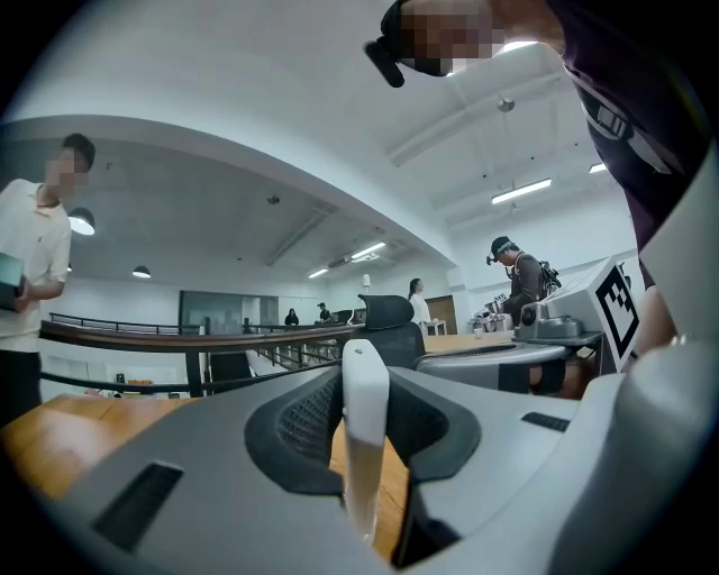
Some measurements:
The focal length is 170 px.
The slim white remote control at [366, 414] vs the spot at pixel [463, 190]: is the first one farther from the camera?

No.

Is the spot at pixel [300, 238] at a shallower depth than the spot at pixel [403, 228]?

No.

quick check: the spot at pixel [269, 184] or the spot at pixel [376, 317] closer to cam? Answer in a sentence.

The spot at pixel [376, 317] is the nearer one.

